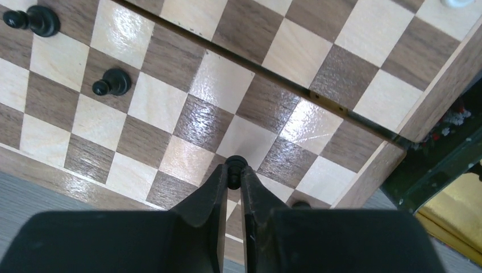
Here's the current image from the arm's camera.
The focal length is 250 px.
1. Width of the pawn at pixel column 114, row 83 please.
A: 2.1 cm B: 4.5 cm C: 0.9 cm
A
2. depth of the pawn at pixel column 114, row 83
A: 7.7 cm B: 13.6 cm
B
